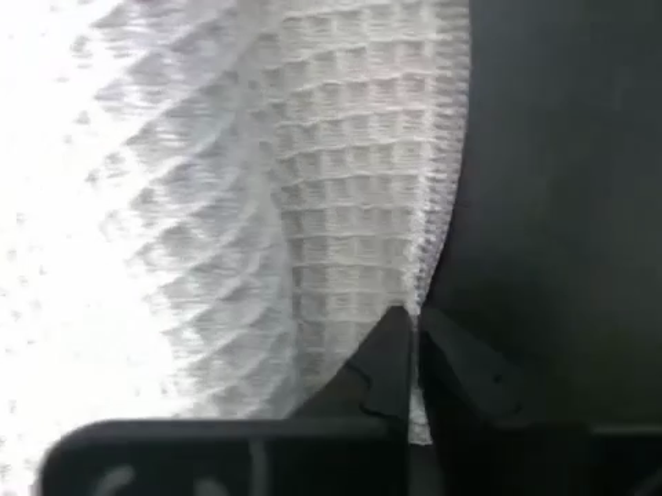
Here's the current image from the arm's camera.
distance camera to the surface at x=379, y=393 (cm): 6
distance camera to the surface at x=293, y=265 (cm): 12
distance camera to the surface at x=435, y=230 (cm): 11
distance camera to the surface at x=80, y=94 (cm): 10
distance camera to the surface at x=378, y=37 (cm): 11
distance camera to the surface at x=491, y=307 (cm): 10
